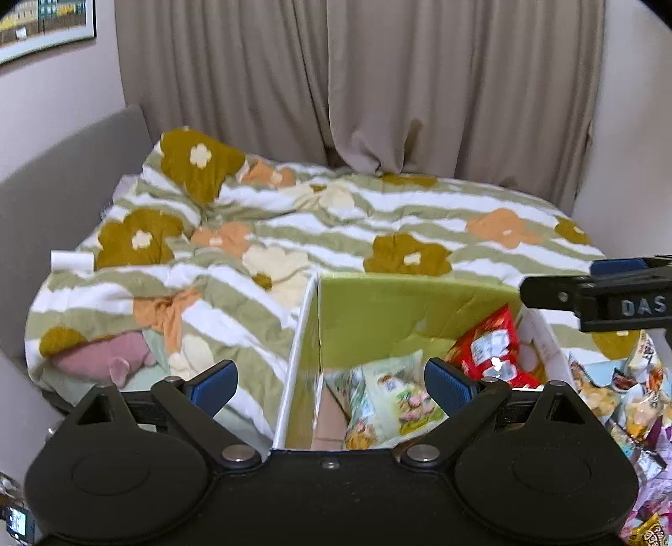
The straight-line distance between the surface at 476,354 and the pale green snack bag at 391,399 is 0.100 m.
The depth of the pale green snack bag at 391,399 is 0.250 m.
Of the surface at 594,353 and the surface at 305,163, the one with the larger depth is the surface at 305,163.
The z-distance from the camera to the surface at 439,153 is 1.180 m.
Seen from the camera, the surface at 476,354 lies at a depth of 0.279 m.
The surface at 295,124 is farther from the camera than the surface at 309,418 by 0.895 m.
